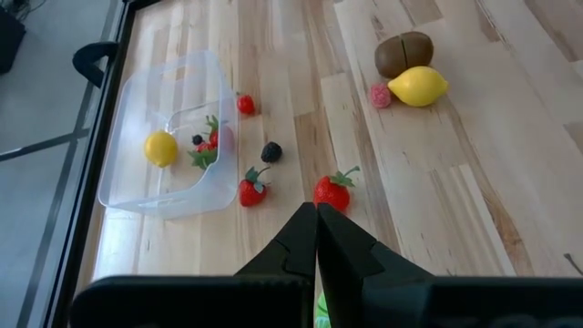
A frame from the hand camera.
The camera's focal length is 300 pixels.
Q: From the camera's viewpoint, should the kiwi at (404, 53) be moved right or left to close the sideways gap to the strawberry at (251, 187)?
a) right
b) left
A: b
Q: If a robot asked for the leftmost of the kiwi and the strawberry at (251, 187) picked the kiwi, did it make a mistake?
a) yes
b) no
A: a
